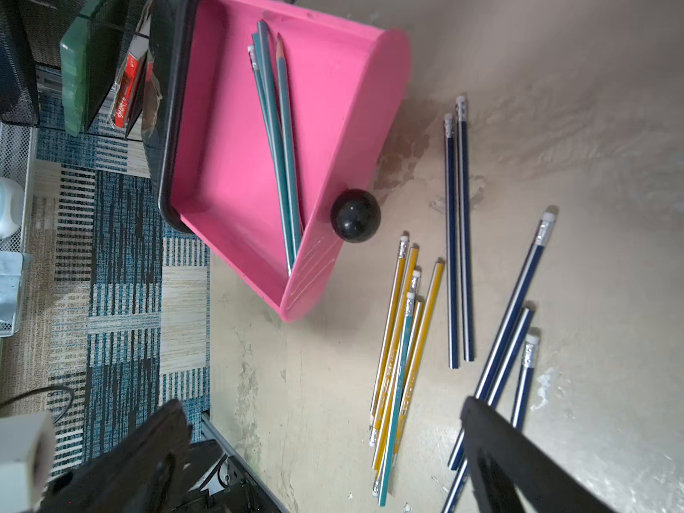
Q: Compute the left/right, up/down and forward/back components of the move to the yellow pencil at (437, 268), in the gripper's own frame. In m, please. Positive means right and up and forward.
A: (0.093, -0.028, 0.147)
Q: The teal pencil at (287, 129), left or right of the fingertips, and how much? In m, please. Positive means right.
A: -0.029
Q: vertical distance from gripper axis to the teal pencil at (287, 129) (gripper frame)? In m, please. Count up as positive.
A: 0.069
